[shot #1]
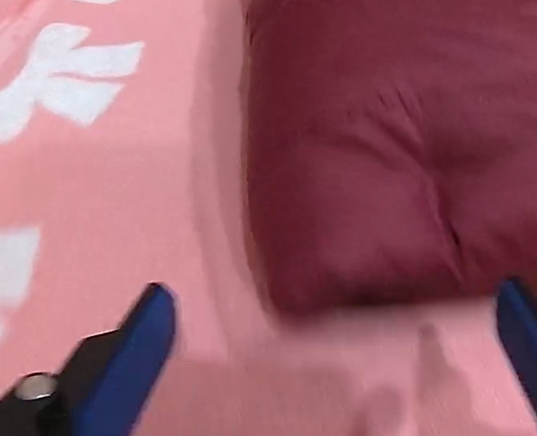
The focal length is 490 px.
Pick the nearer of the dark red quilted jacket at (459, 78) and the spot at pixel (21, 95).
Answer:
the dark red quilted jacket at (459, 78)
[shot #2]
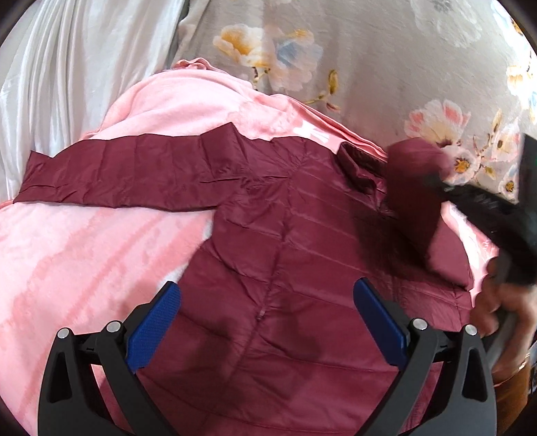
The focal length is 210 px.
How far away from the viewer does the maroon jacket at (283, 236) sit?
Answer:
241 millimeters
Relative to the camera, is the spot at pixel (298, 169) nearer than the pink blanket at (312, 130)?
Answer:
yep
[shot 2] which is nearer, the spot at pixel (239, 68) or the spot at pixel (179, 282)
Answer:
the spot at pixel (179, 282)
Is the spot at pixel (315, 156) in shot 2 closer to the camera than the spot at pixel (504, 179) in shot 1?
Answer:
nope
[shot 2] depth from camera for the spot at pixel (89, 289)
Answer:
137 millimeters
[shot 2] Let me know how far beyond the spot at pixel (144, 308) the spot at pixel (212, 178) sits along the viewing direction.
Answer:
207 millimeters
